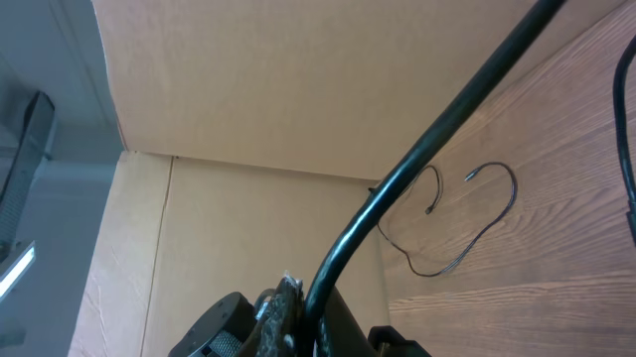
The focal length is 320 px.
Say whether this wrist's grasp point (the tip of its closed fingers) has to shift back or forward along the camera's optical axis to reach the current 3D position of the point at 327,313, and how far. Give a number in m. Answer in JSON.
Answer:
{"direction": "back", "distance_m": 0.017}

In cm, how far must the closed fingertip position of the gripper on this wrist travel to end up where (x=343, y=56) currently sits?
52.2

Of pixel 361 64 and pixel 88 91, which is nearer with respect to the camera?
pixel 361 64

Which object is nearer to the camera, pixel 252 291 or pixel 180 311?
pixel 180 311

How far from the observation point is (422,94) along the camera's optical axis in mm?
663

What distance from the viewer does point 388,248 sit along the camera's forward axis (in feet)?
3.323

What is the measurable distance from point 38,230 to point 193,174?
3.289 meters

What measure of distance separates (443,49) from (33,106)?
13.305 ft

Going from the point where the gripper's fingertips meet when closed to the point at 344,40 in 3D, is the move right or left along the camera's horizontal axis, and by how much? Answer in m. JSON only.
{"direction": "right", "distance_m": 0.048}

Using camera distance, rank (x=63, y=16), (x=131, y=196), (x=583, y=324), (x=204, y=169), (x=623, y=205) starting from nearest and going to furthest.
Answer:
(x=623, y=205), (x=583, y=324), (x=131, y=196), (x=204, y=169), (x=63, y=16)

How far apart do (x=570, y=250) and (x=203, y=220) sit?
852 mm

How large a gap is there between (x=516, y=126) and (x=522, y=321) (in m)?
0.370

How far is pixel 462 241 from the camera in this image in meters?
0.734

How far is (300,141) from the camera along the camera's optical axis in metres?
0.811

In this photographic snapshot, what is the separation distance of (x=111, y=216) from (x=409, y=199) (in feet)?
2.708

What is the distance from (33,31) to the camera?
2.551 m

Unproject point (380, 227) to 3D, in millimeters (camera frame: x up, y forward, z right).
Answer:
(-168, 1065, 215)

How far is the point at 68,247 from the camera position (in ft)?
10.511

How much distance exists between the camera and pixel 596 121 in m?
0.502

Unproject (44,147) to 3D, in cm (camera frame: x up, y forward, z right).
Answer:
(31.1, 336.2, -285.3)

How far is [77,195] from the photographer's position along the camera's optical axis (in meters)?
3.396

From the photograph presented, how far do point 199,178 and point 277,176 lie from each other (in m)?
0.246

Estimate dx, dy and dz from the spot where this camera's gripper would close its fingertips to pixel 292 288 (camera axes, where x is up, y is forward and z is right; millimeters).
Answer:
(5, -8, -6)

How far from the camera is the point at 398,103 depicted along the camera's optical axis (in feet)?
2.254

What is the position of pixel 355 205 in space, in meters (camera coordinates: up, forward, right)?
(-0.100, 1.112, 0.138)

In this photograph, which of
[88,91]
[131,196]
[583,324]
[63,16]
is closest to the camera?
[583,324]

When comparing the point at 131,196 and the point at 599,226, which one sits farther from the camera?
the point at 131,196
